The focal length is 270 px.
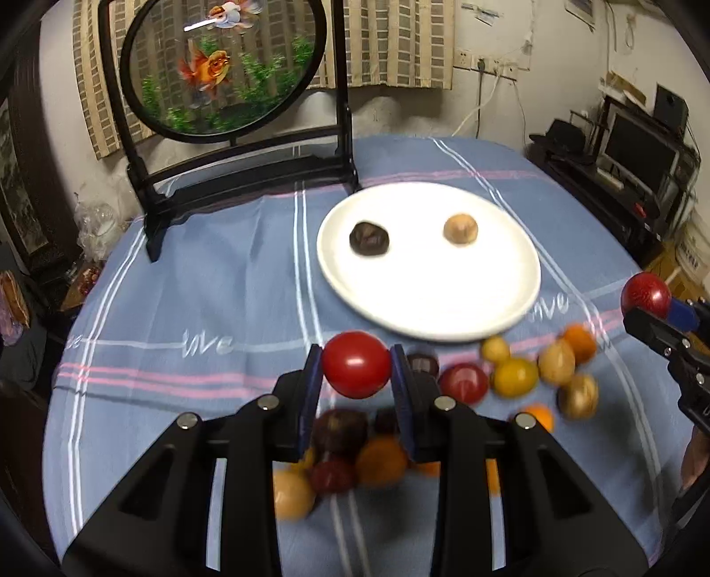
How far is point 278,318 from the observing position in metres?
0.26

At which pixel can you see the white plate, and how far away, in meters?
(427, 306), 0.262 meters

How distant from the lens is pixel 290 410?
7.6 cm

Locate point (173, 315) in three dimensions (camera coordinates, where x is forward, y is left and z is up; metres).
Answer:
(0.263, 0.209, -0.040)

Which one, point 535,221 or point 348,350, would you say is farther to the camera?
point 535,221

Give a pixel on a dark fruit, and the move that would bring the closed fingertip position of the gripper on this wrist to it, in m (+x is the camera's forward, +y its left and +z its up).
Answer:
[369,239], offset (0.168, -0.016, 0.082)

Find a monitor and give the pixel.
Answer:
[638,151]

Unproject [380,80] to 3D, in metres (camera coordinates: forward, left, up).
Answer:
(0.771, -0.092, 0.709)

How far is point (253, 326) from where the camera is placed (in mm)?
259

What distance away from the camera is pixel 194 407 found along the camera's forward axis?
0.644ft

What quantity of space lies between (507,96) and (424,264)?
3.780 feet

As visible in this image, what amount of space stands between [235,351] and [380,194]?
27.0 cm

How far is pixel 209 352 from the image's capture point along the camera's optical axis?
0.23 metres

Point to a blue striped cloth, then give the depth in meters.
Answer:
[199,289], 0.289 meters

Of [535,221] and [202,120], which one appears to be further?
[535,221]

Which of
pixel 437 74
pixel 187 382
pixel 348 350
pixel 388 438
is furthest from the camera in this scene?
pixel 437 74

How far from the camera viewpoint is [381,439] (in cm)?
16.5

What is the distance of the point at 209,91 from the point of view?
27.0cm

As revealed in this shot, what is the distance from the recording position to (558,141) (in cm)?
81.2

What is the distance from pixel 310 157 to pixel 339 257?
199mm

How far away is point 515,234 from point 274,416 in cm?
34.1

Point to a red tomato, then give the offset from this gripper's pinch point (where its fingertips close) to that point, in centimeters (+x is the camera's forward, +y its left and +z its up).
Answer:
(356, 364), offset (-2.3, -0.1, 0.1)

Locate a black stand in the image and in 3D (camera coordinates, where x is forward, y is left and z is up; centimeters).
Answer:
(222, 67), at (25.1, 18.0, 29.0)
